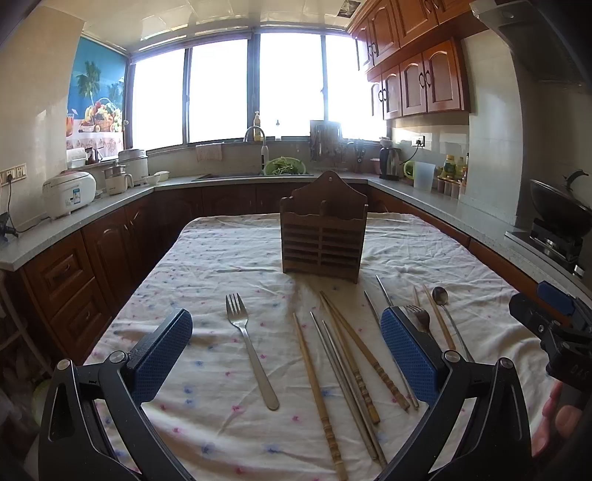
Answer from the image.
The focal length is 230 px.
Question: I need the width of the wooden slatted utensil holder @ (322, 236).
Answer: approx. 14.8 cm

Question: Of the two, the fork @ (249, 345) and the wooden slatted utensil holder @ (322, 236), which one is farther back?
Answer: the wooden slatted utensil holder

Question: How far into the scene is the white dotted cloth @ (222, 266), counting from the camera?
Answer: approx. 45.4 cm

